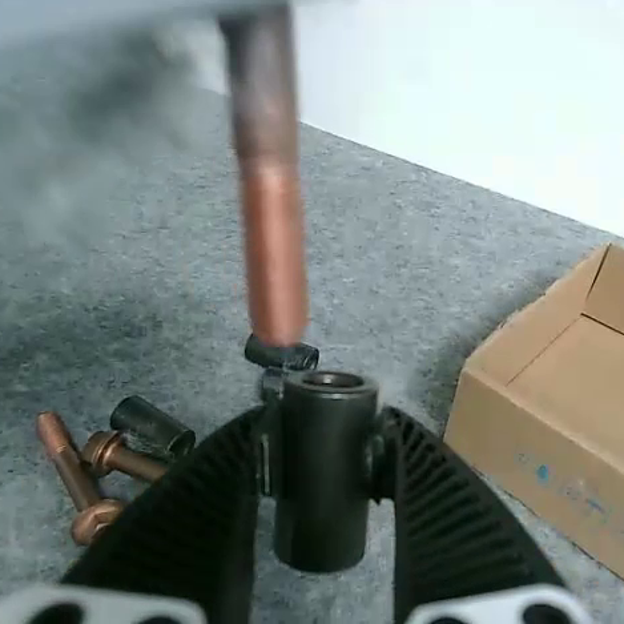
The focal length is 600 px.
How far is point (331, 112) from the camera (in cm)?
54.8
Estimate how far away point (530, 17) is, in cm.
41.7
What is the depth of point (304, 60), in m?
0.538
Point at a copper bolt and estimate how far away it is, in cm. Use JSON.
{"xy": [105, 451], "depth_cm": 24.8}
